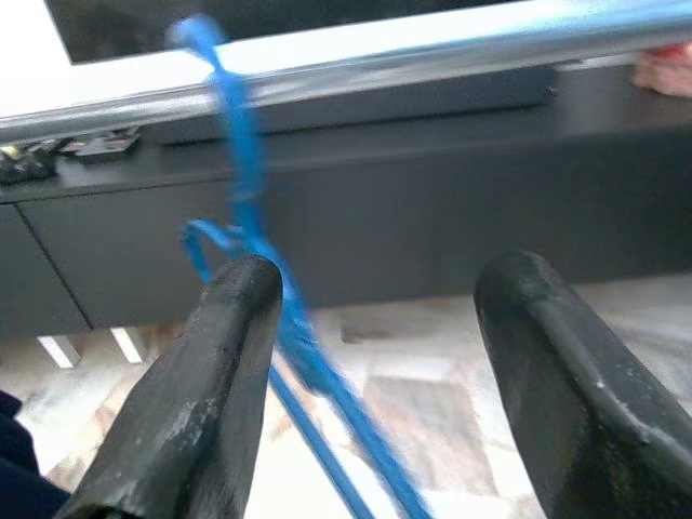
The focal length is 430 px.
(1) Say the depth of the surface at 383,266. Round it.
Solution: 0.84 meters
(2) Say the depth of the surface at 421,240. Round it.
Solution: 0.81 meters
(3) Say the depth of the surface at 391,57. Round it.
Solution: 0.14 meters
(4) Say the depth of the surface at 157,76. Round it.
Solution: 0.14 meters
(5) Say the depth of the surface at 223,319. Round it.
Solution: 0.07 meters
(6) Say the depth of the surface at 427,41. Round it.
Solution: 0.14 meters
